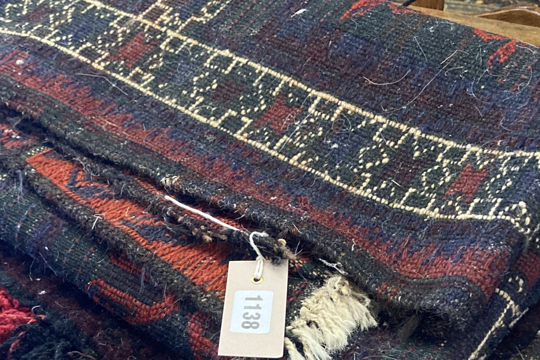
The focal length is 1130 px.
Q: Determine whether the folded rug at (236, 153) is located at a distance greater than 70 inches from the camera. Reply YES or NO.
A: NO
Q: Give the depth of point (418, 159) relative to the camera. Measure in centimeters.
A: 86.1 centimeters
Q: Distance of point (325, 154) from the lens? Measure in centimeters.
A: 88.8 centimeters
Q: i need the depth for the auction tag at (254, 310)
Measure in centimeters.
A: 77.9 centimeters
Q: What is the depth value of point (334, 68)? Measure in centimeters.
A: 94.0 centimeters
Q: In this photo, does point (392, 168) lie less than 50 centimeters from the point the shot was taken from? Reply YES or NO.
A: NO
